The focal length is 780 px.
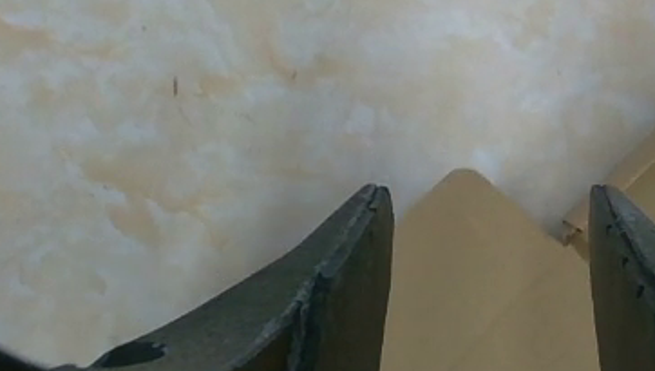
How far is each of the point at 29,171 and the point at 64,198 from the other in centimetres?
2.0

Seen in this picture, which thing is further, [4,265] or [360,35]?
[360,35]

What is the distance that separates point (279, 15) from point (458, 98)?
3.94 inches

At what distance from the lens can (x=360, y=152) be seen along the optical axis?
1.273 ft

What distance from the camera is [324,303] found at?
94 mm

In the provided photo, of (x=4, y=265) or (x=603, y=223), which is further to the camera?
(x=4, y=265)

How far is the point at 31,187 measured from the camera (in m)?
0.381

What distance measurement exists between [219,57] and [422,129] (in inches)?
4.15

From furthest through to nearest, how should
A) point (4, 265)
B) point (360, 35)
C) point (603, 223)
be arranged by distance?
point (360, 35), point (4, 265), point (603, 223)

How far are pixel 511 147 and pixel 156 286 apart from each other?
0.178 m

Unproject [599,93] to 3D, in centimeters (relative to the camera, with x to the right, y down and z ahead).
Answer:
(14.5, -4.9, 39.8)

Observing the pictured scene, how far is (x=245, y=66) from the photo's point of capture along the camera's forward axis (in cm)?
39.6

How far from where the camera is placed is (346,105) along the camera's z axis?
39.3cm

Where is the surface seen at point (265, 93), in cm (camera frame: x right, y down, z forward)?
(-2.9, -4.6, 39.4)

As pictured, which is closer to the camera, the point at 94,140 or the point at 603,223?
the point at 603,223

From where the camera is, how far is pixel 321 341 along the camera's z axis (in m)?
0.090

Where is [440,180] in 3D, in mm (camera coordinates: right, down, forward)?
(56, -3, 385)

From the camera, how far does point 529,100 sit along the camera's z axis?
0.396 meters

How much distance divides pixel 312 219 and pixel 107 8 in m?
0.144

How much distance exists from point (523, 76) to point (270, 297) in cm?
32.8

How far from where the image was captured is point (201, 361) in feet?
0.248

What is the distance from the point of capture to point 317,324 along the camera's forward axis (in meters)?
0.090

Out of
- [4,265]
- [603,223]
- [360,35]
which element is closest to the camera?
[603,223]
